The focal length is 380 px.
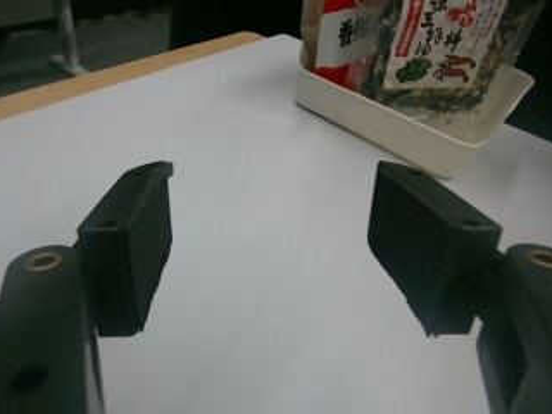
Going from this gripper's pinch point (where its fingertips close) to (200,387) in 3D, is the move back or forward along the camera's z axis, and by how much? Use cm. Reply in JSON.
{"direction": "forward", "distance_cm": 9.5}

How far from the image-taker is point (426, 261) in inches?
3.40

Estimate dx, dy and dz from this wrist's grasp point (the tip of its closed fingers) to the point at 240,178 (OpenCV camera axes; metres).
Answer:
(-0.030, -0.022, 0.240)

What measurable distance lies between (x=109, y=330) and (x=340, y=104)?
40.1cm

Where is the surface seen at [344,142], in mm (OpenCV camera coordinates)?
(77, -74, 434)

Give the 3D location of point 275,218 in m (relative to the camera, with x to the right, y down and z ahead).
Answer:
(-0.001, 0.009, 0.317)

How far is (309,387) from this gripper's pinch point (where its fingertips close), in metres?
0.156

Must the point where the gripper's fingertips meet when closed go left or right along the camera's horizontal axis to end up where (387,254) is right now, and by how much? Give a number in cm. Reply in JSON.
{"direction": "right", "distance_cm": 3.3}

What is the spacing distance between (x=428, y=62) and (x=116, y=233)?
41.8 centimetres

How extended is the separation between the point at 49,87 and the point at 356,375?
45.3 cm

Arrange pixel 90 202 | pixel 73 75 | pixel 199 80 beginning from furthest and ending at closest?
1. pixel 73 75
2. pixel 199 80
3. pixel 90 202

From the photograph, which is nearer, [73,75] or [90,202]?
[90,202]

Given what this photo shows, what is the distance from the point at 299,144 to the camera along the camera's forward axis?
0.413 meters

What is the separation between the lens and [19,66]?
1.705 meters

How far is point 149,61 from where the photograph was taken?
531 mm

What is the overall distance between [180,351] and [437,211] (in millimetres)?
181

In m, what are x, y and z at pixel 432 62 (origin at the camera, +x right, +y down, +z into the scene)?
(0.164, -0.152, 0.407)

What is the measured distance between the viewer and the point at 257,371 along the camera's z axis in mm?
217

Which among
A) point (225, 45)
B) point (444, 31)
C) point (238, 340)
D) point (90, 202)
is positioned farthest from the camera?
point (225, 45)

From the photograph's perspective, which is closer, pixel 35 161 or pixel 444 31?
pixel 35 161

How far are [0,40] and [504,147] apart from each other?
224.6 cm

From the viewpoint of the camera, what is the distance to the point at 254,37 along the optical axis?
0.695 meters

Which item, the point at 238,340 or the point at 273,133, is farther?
the point at 273,133

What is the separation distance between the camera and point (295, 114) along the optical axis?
0.461m

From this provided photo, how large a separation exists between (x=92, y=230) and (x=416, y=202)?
7.1 centimetres

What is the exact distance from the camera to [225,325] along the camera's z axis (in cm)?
23.5

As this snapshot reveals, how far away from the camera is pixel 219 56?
1.818 feet
